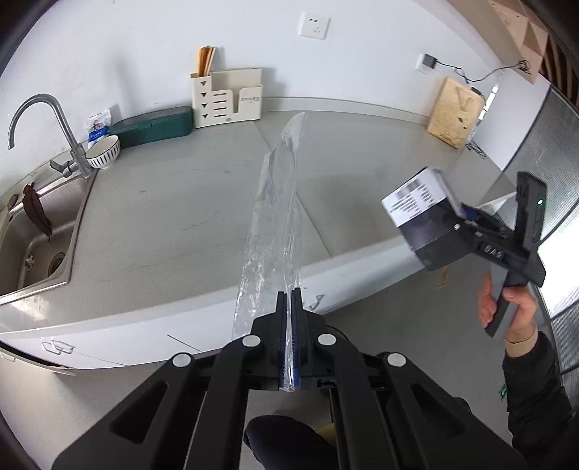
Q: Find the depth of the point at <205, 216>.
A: 40.4cm
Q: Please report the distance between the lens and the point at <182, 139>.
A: 53.8cm
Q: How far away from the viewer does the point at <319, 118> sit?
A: 70.8cm
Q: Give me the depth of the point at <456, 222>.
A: 20.4cm
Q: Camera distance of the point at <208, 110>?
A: 53.9cm
